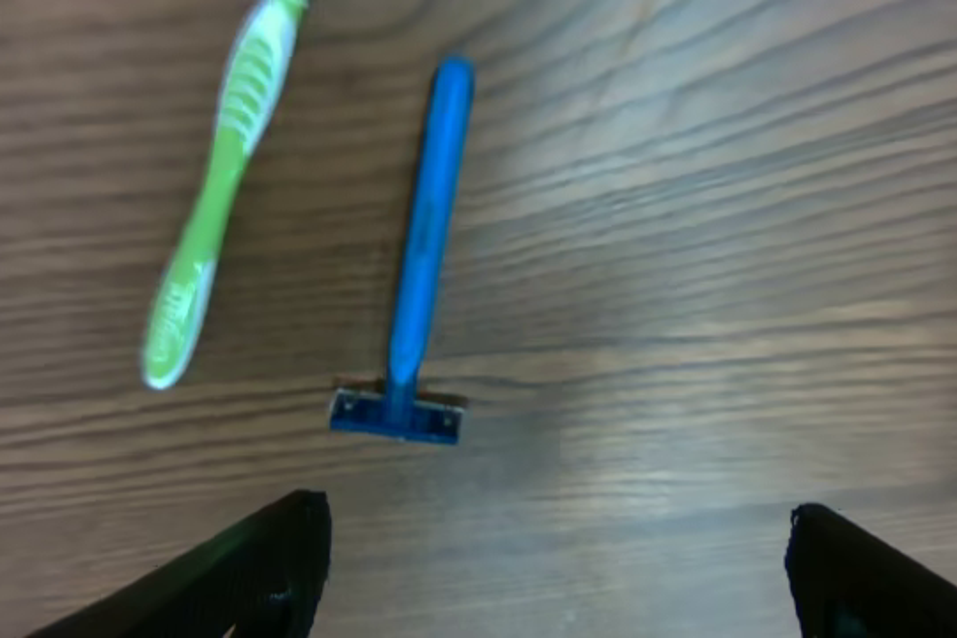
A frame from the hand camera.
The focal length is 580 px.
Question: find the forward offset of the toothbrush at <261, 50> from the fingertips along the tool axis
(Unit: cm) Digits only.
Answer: 9.3

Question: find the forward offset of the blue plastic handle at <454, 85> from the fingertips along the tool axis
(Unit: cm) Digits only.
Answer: 9.7

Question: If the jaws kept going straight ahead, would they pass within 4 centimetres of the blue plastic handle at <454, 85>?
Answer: nope

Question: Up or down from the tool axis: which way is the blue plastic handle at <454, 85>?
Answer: up

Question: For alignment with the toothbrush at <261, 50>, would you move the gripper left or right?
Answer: left

